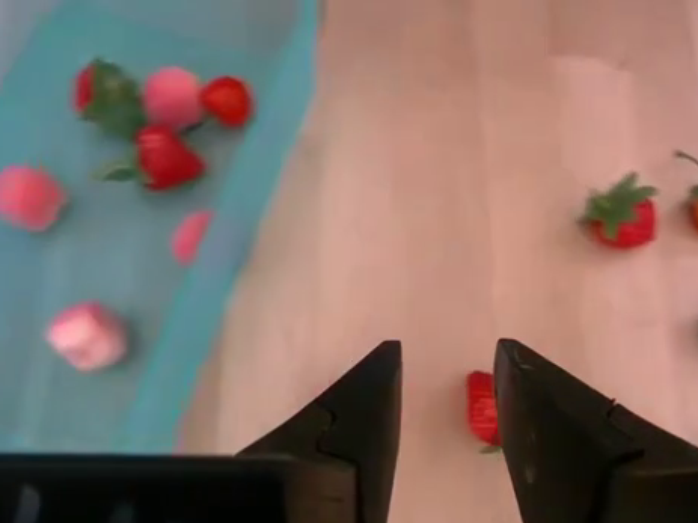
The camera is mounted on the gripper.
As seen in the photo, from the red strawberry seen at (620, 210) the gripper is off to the left.
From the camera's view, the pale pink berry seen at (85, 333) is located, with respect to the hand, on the left.
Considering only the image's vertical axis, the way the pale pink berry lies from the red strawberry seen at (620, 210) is down.
